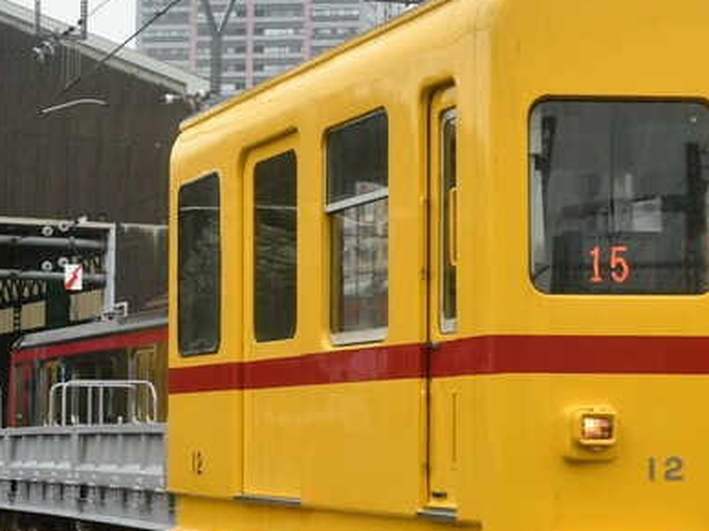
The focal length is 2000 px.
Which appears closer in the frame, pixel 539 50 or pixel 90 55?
pixel 539 50

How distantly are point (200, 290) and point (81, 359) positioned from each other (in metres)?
19.7

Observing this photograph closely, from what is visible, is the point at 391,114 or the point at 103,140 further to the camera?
the point at 103,140

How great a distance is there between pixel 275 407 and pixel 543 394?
2.56 meters

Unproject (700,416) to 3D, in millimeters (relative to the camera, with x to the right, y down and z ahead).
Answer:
(1259, 550, 7219)

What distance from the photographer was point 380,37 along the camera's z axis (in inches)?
334

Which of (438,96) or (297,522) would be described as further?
(297,522)

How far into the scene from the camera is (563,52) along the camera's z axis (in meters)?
7.25

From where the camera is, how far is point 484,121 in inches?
285

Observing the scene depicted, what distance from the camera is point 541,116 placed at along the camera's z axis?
724cm

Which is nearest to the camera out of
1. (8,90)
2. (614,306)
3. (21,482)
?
(614,306)

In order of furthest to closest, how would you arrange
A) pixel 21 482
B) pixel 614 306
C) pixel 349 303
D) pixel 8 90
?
pixel 8 90
pixel 21 482
pixel 349 303
pixel 614 306

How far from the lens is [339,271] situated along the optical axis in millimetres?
8755

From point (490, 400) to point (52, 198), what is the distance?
1423 inches

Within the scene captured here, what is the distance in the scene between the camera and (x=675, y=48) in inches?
290

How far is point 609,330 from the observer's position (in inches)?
283

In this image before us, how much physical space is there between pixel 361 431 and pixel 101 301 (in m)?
39.0

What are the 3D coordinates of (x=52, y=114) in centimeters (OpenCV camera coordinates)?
(-635, -318, 4237)

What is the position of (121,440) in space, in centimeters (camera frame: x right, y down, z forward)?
(-145, 109, 1257)

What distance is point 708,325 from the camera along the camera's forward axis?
7.26 m

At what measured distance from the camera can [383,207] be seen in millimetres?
8230

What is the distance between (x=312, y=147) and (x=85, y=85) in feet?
114

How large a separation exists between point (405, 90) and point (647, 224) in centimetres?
125
